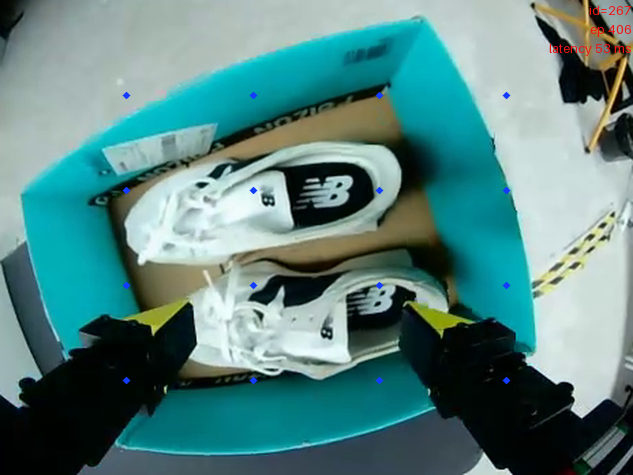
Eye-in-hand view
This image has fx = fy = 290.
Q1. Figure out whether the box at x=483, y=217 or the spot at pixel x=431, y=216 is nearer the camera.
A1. box at x=483, y=217

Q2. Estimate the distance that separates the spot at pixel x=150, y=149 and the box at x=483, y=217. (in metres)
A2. 0.297

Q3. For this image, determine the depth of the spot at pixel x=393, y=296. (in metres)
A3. 0.279

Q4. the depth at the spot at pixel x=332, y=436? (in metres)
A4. 0.184

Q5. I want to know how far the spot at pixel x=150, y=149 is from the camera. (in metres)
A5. 0.226

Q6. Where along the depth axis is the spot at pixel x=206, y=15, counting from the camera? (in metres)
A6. 0.294

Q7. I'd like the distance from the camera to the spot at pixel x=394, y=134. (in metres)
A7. 0.306

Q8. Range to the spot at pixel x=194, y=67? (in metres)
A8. 0.302

